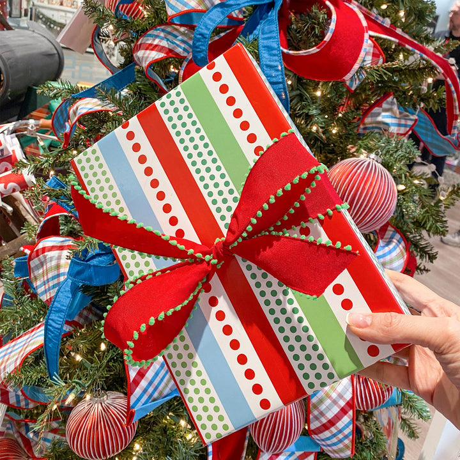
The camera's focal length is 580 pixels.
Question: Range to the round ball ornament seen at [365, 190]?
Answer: 73.3 cm

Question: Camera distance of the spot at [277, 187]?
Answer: 58.2 cm

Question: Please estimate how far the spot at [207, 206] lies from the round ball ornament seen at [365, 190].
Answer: 21.9 cm

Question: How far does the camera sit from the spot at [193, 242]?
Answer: 63.1 cm

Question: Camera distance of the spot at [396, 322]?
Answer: 56.8 cm

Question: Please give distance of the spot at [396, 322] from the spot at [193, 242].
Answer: 22.5 cm

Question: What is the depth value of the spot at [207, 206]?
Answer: 63.5 cm

